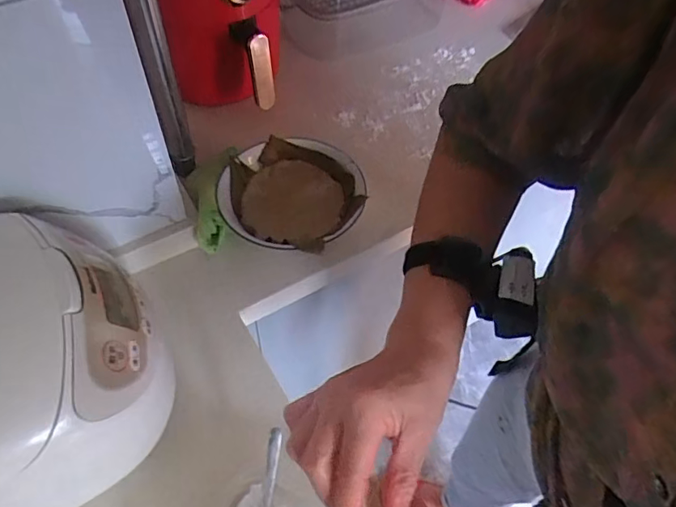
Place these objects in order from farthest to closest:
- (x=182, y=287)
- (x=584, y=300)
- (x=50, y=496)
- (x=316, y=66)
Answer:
(x=316, y=66)
(x=182, y=287)
(x=50, y=496)
(x=584, y=300)

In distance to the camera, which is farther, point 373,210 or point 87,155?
point 373,210

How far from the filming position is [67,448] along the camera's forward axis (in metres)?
0.366

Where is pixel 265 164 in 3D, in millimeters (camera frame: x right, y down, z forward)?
(-108, -131, 739)

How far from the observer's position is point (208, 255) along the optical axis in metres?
0.660

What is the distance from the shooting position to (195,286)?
0.631 m

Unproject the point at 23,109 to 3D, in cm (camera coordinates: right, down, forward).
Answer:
(-30.7, -14.1, 46.9)

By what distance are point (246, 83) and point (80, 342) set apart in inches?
22.17

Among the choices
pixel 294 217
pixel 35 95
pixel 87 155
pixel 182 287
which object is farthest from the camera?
pixel 294 217

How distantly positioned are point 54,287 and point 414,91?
69.4cm

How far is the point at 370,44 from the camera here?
3.091 feet

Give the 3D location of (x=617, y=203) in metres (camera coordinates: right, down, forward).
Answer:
(0.147, -0.026, 0.281)

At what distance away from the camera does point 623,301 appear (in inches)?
11.61

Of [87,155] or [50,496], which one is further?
[87,155]

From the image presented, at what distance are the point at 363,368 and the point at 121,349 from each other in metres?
0.207

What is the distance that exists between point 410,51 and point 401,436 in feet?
2.800

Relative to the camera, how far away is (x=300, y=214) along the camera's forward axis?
0.695 metres

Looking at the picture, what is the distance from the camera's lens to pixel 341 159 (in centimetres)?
72.7

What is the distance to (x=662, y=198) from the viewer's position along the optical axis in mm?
263

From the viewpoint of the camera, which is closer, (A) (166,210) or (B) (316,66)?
(A) (166,210)

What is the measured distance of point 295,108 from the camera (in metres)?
0.907

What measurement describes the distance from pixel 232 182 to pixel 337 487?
1.528ft

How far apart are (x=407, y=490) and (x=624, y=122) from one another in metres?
0.244
